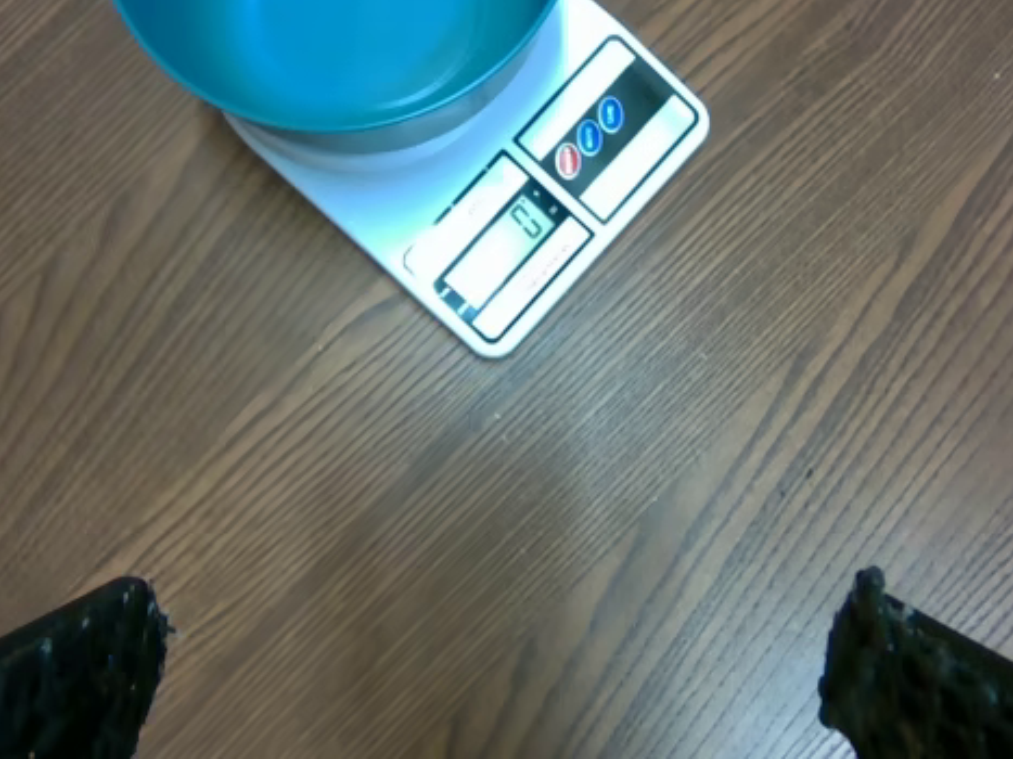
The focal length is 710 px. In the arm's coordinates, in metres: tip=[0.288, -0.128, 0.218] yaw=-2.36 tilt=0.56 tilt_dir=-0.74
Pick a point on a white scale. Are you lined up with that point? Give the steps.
White scale: pixel (486, 213)
Going straight down, the gripper lands at: (515, 498)
Offset right in the image ≈ -0.015 m
Offset up in the image ≈ 0.124 m
Image right, in the arm's axes = (cos(yaw), sin(yaw)) = (cos(-2.36), sin(-2.36)) = (-0.710, -0.704)
Image up, in the arm's axes = (-sin(yaw), cos(yaw)) = (0.704, -0.710)
Move = offset right · image right + offset up · image up = -0.015 · (-0.710, -0.704) + 0.124 · (0.704, -0.710) = (0.098, -0.077) m
Goal = tip + move = (0.288, -0.128) + (0.098, -0.077) = (0.386, -0.205) m
Length of the move = √(0.098² + (-0.077)²) = 0.125 m
Lined up (within 0.02 m)? 0.125 ≥ 0.02, so no
